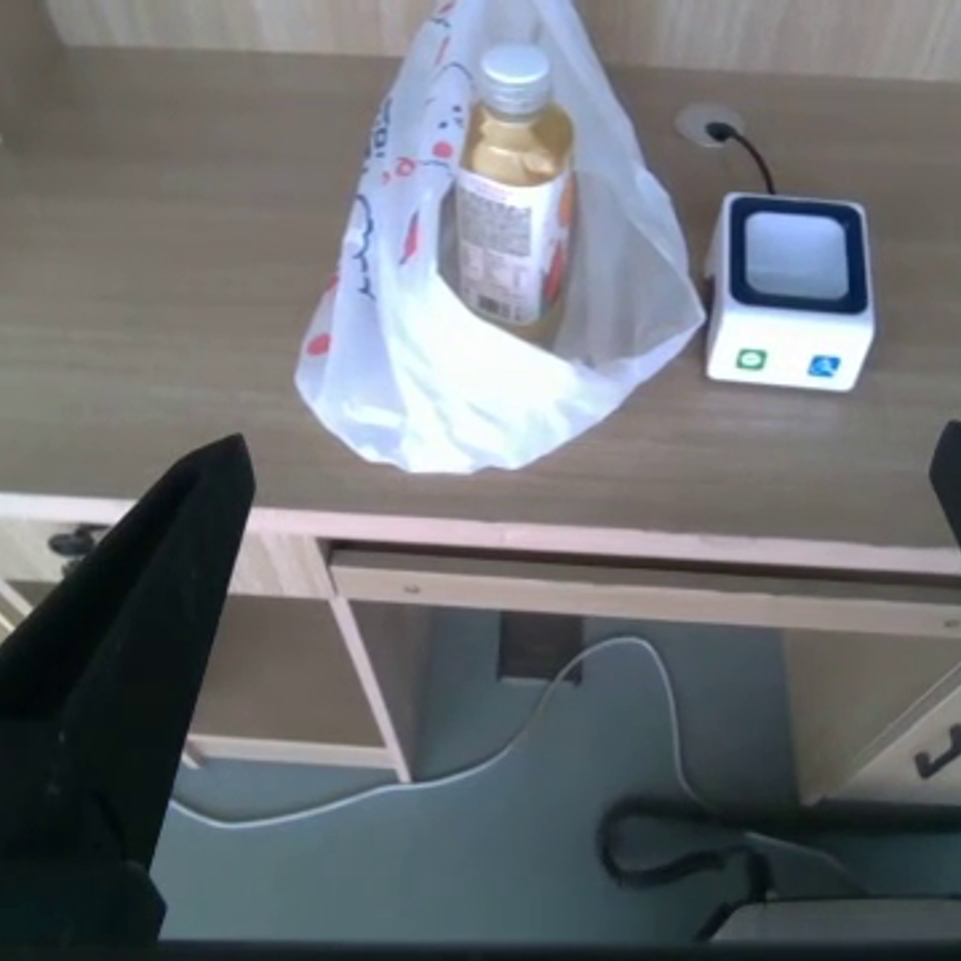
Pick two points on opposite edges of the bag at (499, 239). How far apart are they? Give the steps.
Real size ≈ 22.0 cm
Endpoints: (356, 194), (702, 304)
Size in the image = sqrt((702 - 356)^2 + (304 - 194)^2) = 363 px
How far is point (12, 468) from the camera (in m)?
0.54
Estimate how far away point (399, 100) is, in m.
0.55
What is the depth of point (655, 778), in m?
1.13
